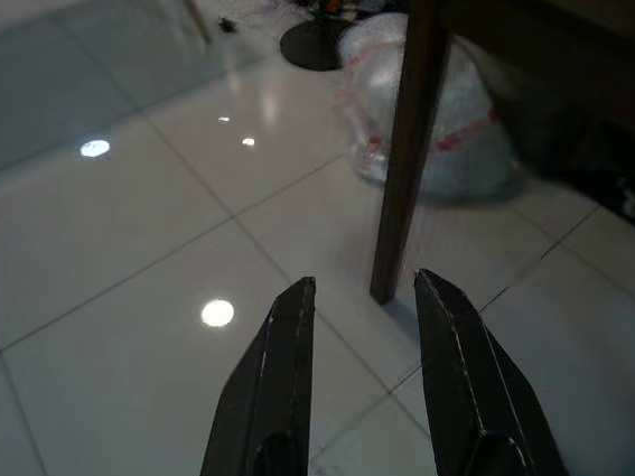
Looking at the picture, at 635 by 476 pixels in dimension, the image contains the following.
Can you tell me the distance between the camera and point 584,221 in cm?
107.7

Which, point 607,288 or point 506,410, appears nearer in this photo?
point 506,410

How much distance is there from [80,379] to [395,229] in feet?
2.145

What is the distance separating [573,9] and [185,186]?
0.992 m

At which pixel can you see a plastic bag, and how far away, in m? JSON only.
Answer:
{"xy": [467, 161], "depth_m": 0.986}

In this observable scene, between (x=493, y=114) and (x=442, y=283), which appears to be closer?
(x=442, y=283)

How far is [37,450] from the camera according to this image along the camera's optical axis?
2.661 feet

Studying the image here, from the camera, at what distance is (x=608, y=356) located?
88.0 centimetres

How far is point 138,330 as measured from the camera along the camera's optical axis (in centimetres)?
92.7

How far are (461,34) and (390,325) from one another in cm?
62.0

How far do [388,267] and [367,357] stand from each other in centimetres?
19.0

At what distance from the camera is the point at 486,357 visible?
78mm

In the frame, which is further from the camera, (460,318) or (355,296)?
(355,296)

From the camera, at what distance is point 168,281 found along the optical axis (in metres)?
0.997

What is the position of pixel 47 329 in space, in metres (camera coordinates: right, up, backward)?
(-0.547, -0.186, -0.939)

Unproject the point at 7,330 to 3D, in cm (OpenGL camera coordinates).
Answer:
(-63.0, -18.9, -94.4)

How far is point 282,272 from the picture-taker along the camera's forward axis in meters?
1.007

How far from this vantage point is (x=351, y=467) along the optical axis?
0.781 m
